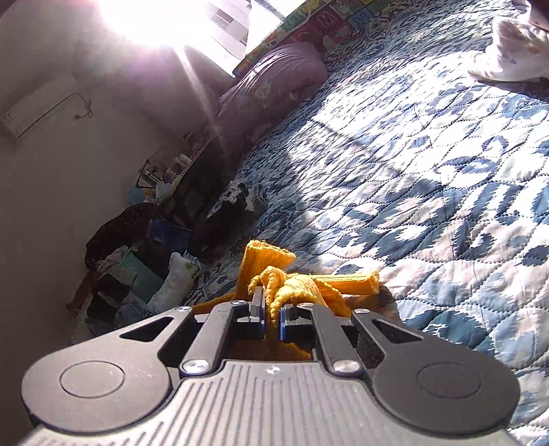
As seen in the photo, which lies farther from the camera: point (77, 321) or point (465, 302)? Answer: Point (77, 321)
What's the range from the camera to point (90, 73)? Answer: Approx. 1.69 m
Which is at less depth: point (340, 85) or point (329, 43)? Answer: Point (340, 85)
Tell me the distance between the camera and point (486, 188). Answer: Approx. 0.19 m
What's the camera's distance to point (176, 104)? Answer: Approx. 1.93 m
From point (77, 321), how far is point (90, 73)? Answer: Approx. 2.27 m
